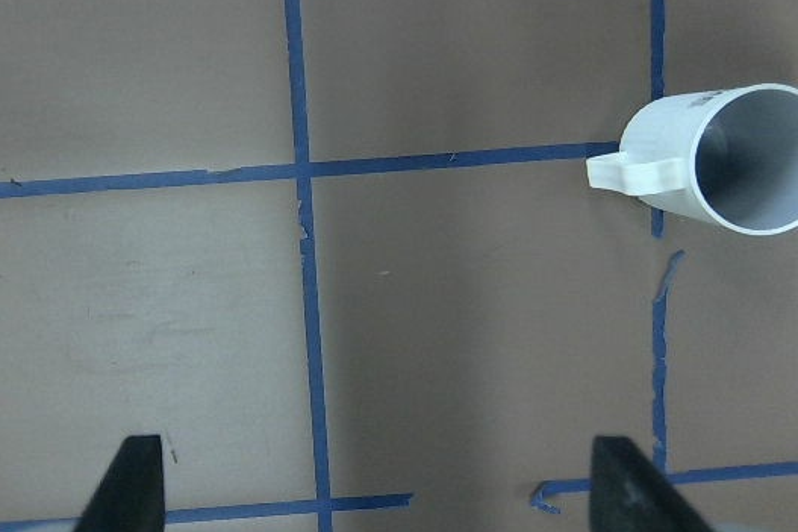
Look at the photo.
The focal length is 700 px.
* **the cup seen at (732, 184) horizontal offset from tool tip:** Right: 26 centimeters.
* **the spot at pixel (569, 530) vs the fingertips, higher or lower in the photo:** Lower.
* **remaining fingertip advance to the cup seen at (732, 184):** 31 centimeters.
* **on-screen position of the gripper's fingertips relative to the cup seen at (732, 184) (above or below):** Below.
